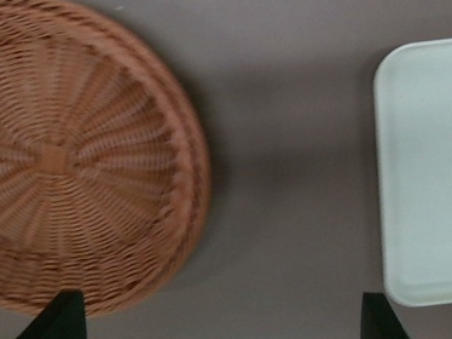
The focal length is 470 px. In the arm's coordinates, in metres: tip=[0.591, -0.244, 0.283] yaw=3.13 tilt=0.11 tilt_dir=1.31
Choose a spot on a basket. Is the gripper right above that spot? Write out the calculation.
Basket: pixel (42, 168)
Where the gripper would land: (255, 121)
Offset right in the picture ≈ -0.199 m
Offset up in the picture ≈ -0.041 m
Picture right, in the arm's axes = (cos(yaw), sin(yaw)) = (cos(3.13), sin(3.13)) = (-1.000, 0.012)
Picture up, in the arm's axes = (-sin(yaw), cos(yaw)) = (-0.012, -1.000)
Move = offset right · picture right + offset up · picture up = -0.199 · (-1.000, 0.012) + (-0.041) · (-0.012, -1.000) = (0.199, 0.039) m
New position = tip + move = (0.591, -0.244) + (0.199, 0.039) = (0.790, -0.205) m
Length of the move = √(0.199² + 0.039²) = 0.203 m
Lined up (within 0.02 m)? 0.203 ≥ 0.02, so no
